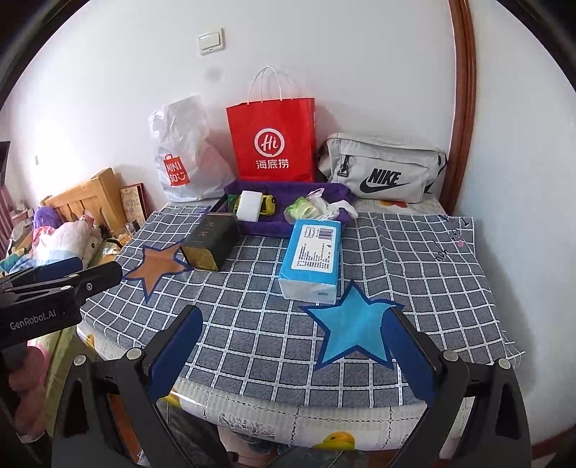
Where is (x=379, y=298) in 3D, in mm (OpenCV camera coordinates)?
(144, 88, 338)

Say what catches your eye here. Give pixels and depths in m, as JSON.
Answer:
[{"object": "blue star", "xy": [354, 331], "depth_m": 0.306}]

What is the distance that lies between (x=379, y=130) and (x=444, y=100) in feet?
0.893

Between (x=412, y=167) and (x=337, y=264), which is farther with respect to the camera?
(x=412, y=167)

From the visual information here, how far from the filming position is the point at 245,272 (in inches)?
16.48

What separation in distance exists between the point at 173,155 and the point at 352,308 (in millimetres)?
592

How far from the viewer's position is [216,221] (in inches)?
17.71

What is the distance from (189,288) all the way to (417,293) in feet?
1.408

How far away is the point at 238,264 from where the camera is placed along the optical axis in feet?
1.438

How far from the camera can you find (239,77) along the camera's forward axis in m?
0.540

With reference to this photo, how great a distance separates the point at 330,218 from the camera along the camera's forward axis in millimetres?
470

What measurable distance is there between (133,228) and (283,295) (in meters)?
0.825

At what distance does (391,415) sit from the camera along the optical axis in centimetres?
20.5

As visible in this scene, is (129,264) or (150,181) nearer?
(129,264)

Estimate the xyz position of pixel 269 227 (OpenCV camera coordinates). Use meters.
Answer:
(-0.049, -0.038, 0.476)

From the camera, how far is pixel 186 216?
595 millimetres

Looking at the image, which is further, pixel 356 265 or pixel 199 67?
pixel 199 67

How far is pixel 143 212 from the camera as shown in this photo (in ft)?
2.892
